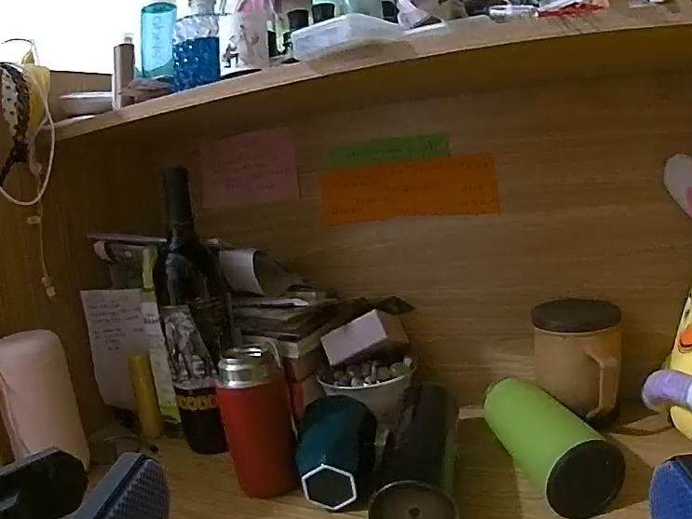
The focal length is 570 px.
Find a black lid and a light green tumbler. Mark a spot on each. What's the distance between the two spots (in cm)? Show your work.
Black lid: pixel (559, 314), depth ~ 54.5 cm
Light green tumbler: pixel (564, 457), depth ~ 38.9 cm
Offset in the image plane ~ 10.4 cm
Depth offset = 54.5 - 38.9 = 15.6 cm
Straight-line distance = sqrt(offset in the image plane**2 + depth offset**2) = sqrt(10.4**2 + 15.6**2) = 18.7 cm
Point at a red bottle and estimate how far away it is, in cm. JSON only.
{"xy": [249, 373], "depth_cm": 45.7}
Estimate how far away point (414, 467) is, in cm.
39.4
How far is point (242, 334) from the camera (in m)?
0.600
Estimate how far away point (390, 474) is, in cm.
39.0
